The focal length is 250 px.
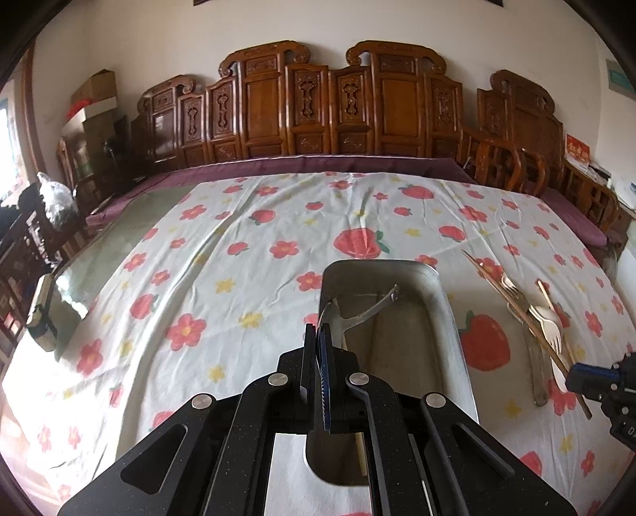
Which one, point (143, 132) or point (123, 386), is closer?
point (123, 386)

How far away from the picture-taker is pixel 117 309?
284 millimetres

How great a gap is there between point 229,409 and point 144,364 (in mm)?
239

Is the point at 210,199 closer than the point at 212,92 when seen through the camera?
Yes

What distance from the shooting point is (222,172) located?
3.423ft

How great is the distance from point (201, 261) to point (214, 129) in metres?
1.177

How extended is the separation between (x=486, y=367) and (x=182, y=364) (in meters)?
0.327

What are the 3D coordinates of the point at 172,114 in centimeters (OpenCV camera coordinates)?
(-90.7, -97.8, 109.7)

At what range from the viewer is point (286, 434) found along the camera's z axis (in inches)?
6.81

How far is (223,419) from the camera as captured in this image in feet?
0.212

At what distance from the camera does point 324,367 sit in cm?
8.8

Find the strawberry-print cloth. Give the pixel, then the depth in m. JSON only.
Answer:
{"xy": [222, 237], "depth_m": 0.404}

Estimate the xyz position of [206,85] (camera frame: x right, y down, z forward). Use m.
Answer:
(-0.658, -1.093, 1.028)

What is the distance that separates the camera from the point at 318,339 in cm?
11.2

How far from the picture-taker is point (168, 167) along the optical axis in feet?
4.157

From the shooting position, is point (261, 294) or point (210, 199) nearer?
point (261, 294)

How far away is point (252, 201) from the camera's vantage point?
0.505m

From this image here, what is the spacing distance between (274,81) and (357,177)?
0.916 metres
